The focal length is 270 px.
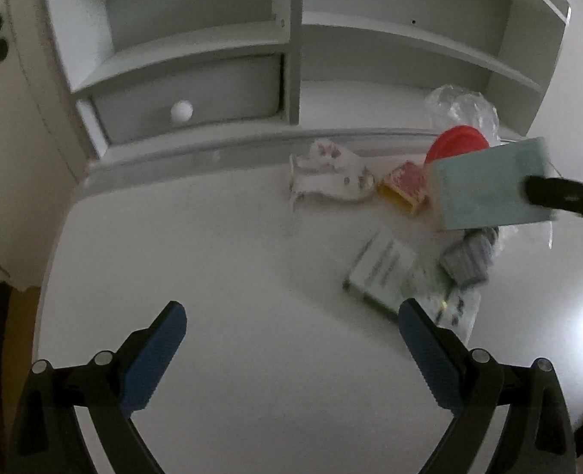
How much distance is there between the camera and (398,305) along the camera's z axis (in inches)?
6.42

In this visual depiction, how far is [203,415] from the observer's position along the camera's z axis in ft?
0.417

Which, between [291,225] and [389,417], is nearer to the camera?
[389,417]

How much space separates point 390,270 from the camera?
17.7 cm

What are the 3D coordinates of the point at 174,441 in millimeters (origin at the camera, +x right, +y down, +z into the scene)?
(-72, 127, 114)

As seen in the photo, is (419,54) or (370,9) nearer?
(370,9)

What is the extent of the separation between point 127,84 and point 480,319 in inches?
15.56

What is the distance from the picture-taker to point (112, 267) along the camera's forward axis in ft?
0.592

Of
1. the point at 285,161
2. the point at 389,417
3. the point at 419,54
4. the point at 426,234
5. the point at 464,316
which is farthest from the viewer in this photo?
the point at 419,54

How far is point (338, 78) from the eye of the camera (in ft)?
1.241

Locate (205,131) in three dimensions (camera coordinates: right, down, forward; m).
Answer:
(-0.100, -0.123, 0.280)

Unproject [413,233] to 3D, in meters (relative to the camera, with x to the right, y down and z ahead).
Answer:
(0.104, -0.003, 0.209)

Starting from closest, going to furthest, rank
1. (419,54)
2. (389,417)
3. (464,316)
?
(389,417)
(464,316)
(419,54)

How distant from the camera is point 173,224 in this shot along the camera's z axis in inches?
8.13

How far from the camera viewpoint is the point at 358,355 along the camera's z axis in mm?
153

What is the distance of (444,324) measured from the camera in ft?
0.521

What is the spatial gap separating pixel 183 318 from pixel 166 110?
0.252 m

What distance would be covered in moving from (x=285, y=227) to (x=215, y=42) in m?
0.213

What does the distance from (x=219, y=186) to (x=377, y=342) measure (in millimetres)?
184

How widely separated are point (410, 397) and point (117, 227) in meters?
0.269

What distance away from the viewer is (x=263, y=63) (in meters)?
0.233

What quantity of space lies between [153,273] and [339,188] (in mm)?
165
